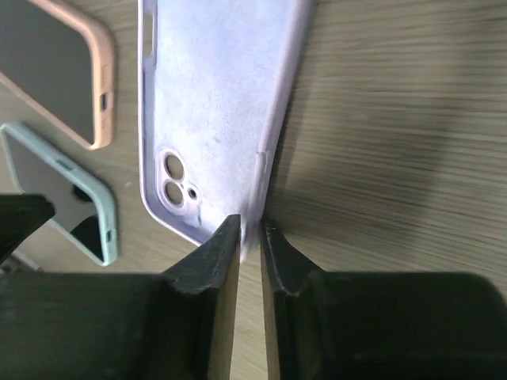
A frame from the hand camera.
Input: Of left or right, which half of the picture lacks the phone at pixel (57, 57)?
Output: Right
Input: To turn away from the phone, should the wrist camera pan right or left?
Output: Right
